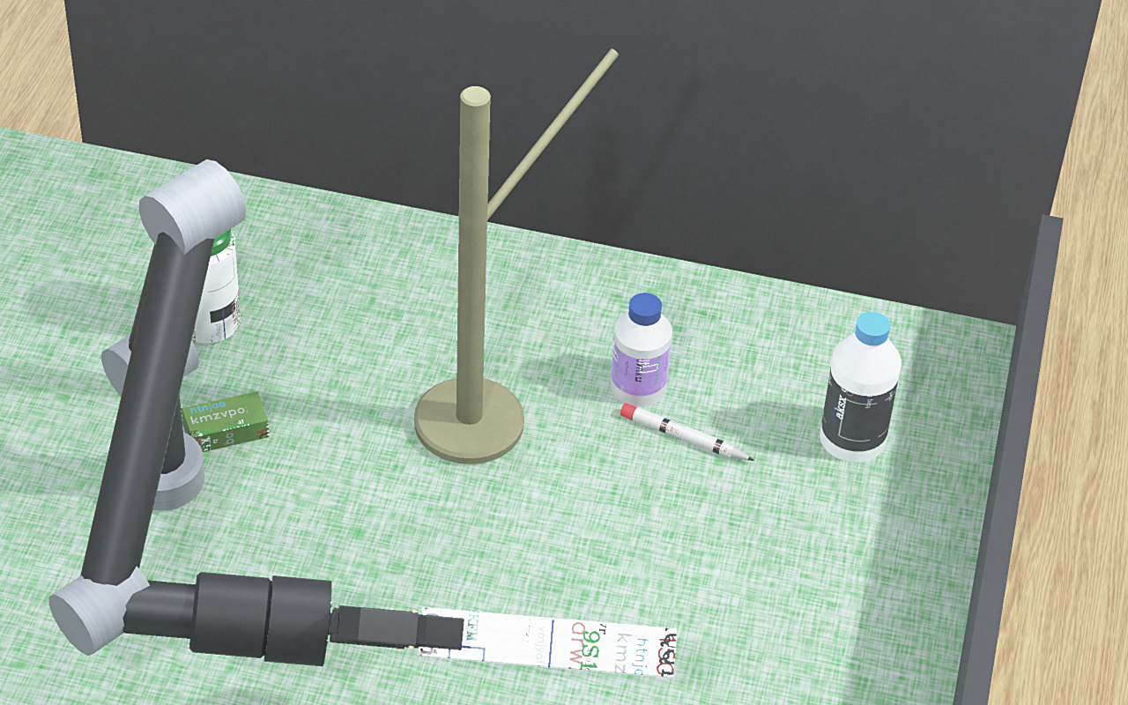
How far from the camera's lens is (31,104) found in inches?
156.19

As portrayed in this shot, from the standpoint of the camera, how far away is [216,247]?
2.356 meters

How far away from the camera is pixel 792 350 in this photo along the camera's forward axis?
246.9cm

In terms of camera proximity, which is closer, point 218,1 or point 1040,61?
point 1040,61

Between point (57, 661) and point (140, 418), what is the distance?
307mm

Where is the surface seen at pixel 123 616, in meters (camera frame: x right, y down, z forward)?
(-0.340, 0.204, 1.990)

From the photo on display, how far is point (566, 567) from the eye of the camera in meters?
2.274

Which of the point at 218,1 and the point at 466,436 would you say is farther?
the point at 218,1

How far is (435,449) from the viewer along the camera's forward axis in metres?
2.349

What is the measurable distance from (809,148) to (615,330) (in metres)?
0.484

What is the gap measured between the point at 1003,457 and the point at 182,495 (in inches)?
28.38

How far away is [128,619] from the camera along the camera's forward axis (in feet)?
6.533

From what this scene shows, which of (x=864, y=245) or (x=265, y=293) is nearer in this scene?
(x=265, y=293)

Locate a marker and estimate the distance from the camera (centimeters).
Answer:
(682,432), 237.4 centimeters

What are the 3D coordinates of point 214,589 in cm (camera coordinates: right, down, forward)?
(-27.1, 18.3, 199.7)

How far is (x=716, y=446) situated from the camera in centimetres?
236.4

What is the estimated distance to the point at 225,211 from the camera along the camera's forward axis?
199.0 cm

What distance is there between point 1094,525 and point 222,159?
129.3 centimetres
